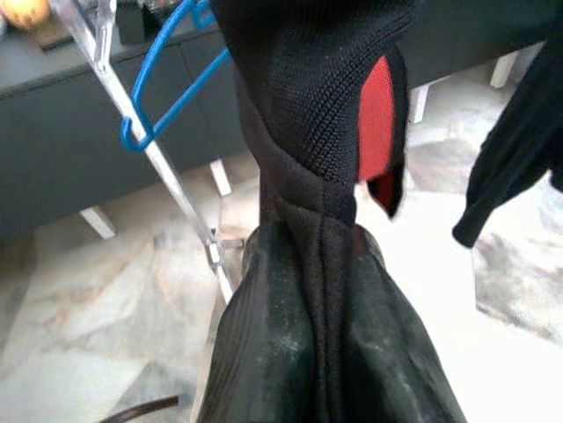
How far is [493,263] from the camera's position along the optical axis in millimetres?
892

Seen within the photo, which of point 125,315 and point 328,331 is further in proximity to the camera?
point 125,315

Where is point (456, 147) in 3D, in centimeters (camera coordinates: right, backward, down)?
(55.5, -116.2, -20.8)

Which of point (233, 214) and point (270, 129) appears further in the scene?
point (233, 214)

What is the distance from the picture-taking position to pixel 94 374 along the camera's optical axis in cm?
82.2

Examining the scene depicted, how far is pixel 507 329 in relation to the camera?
78.9cm

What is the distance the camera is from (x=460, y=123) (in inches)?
48.57

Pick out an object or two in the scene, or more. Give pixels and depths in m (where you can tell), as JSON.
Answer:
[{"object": "blue hanger", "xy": [166, 97]}, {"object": "black garment", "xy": [307, 114], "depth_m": 0.066}]

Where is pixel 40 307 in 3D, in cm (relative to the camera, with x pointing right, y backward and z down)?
(-65.7, -94.4, 25.5)

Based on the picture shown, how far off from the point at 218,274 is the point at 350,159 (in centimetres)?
59.6

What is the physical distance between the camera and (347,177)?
2.66 inches

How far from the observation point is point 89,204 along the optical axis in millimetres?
868

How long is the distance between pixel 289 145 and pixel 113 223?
1.174 m

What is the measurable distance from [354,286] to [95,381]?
0.951 metres

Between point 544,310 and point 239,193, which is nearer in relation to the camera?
point 544,310

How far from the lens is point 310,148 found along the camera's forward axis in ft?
0.219

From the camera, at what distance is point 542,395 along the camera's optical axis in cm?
70.5

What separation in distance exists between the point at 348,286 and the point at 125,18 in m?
0.756
